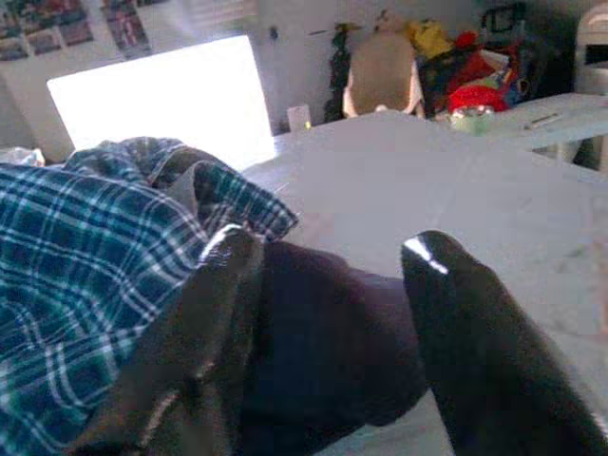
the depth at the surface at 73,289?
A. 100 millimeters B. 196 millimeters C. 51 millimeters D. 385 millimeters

B

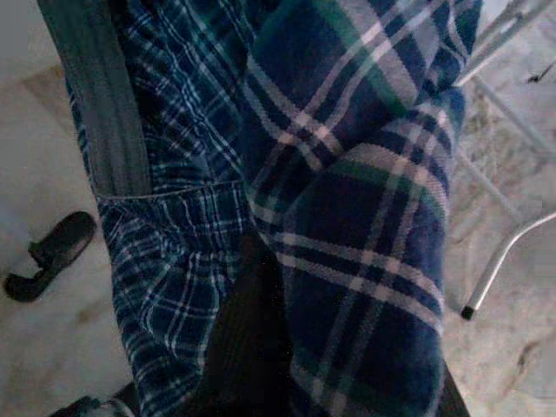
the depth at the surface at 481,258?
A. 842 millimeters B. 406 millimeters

A

